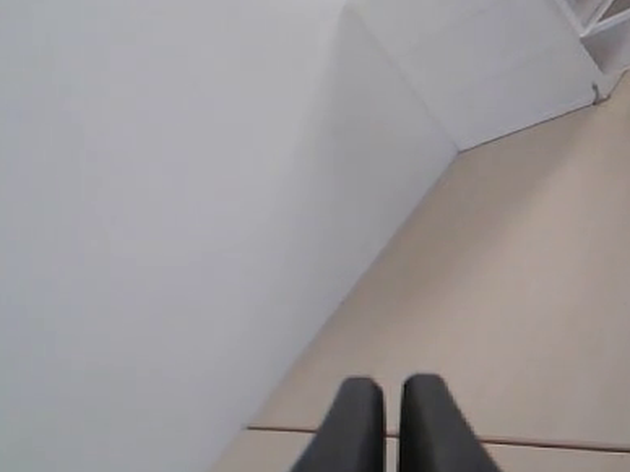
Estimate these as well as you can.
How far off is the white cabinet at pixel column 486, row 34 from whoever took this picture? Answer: 70.0 cm
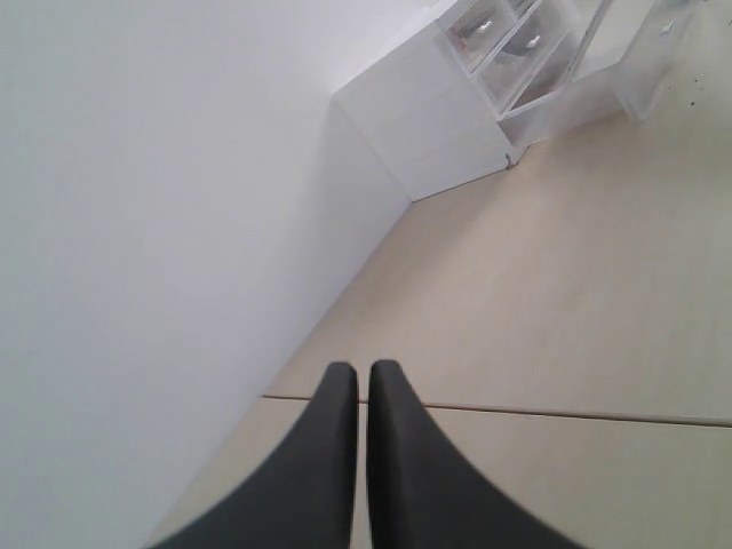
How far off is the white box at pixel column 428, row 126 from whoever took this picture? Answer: 72.5 cm
